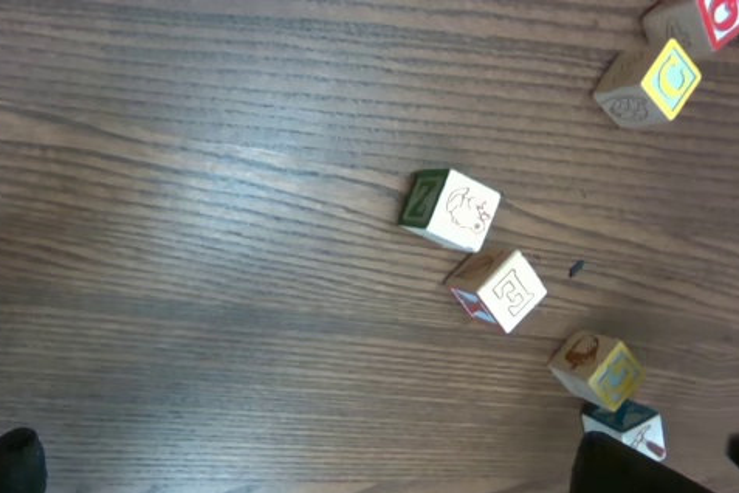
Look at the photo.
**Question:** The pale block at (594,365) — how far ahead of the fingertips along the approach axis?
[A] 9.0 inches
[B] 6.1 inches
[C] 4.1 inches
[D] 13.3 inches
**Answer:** B

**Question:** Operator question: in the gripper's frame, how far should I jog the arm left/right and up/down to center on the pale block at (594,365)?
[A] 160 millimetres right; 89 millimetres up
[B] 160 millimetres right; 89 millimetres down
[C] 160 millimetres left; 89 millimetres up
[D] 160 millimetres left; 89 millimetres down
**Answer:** B

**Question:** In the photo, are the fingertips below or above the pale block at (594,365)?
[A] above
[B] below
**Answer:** B

